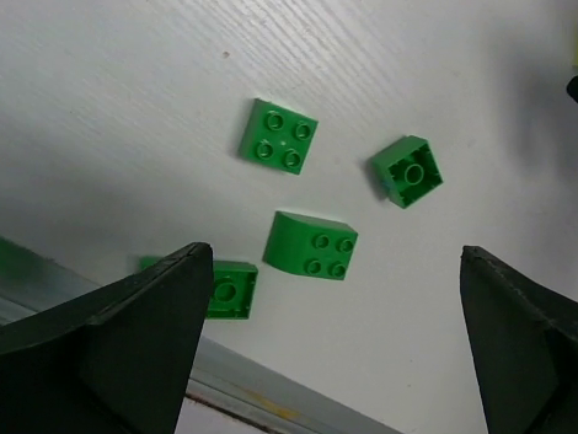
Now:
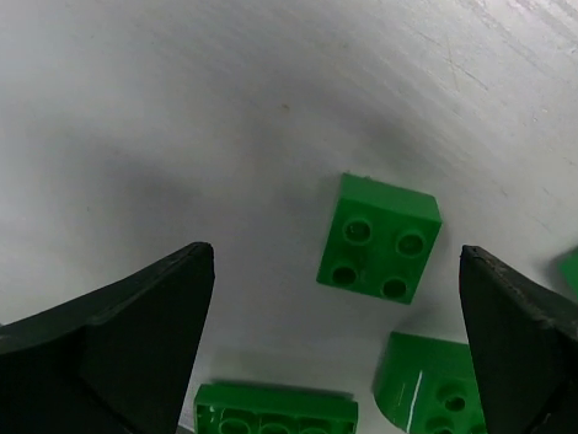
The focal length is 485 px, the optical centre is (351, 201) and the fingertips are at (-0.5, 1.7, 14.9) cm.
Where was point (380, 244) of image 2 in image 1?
[286, 130]
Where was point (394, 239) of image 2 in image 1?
[295, 127]
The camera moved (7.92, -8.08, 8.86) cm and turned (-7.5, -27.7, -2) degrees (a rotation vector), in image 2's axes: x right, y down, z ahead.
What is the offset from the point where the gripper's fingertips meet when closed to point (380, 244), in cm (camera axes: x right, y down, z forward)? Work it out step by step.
Match in image 1: (286, 130)
Lens distortion: small
With the camera's turn undone = (286, 130) rotated by (7.5, 27.7, 2) degrees = (534, 58)
Parallax in y = 58 - 244 = -186 px
Pixels from centre = 58 - 201 = -143 px
Depth = (focal length * move down - pixels from centre * move ahead) / parallax = (485 * (-8.08) - (-143) * 8.86) / (-186) = (-3918.8 - (-1266.98)) / (-186) = -2651.82 / (-186) = 14.3 cm
Right of the camera = (x - centre x) * depth / focal length = (380 - 351) * 14.3 / 485 = 0.9 cm
Down from the camera = (y - centre y) * depth / focal length = (244 - 201) * 14.3 / 485 = 1.3 cm
From the fingertips = (right, down, depth) - fingertips = (0.9, 1.3, 14.3) - (-0.5, 1.7, 14.9) = (1.4, -0.4, -0.6) cm
Between the fingers? yes
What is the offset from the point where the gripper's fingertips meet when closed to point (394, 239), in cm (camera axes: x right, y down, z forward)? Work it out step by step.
Match in image 1: (295, 127)
Lens distortion: small
With the camera's turn undone = (295, 127) rotated by (7.5, 27.7, 2) degrees = (545, 54)
Parallax in y = 54 - 239 = -185 px
Pixels from centre = 54 - 201 = -147 px
Depth = (focal length * move down - pixels from centre * move ahead) / parallax = (485 * (-8.08) - (-147) * 8.86) / (-185) = (-3918.8 - (-1302.42)) / (-185) = -2616.38 / (-185) = 14.1 cm
Right of the camera = (x - centre x) * depth / focal length = (394 - 351) * 14.1 / 485 = 1.3 cm
Down from the camera = (y - centre y) * depth / focal length = (239 - 201) * 14.1 / 485 = 1.1 cm
From the fingertips = (right, down, depth) - fingertips = (1.3, 1.1, 14.1) - (-0.5, 1.7, 14.9) = (1.8, -0.6, -0.8) cm
Between the fingers? yes
